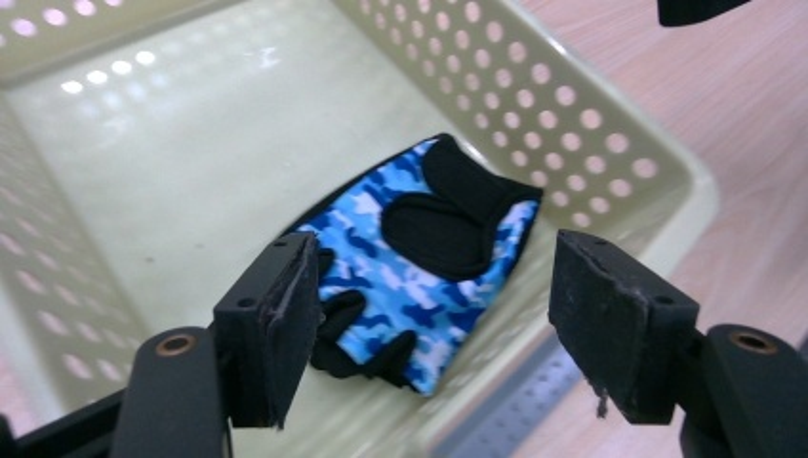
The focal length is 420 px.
With respect to the image's vertical axis, is the basket near (201, 111) displaced down or up from the glove?
=> Up.
Which horizontal direction does the glove take toward the basket near (201, 111) in this image, right or left?
=> Left.
With fingers that open to 150 millimeters, is the glove narrow enough for the gripper to close around it? (Y/N)
=> Y.
